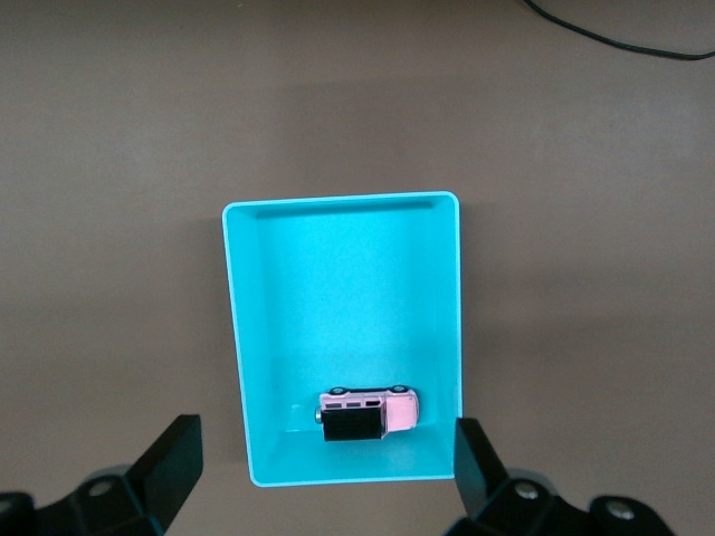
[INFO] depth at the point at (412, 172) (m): 0.520
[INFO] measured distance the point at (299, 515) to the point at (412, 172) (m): 0.484
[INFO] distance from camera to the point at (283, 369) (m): 0.558
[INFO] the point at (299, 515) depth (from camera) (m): 0.591
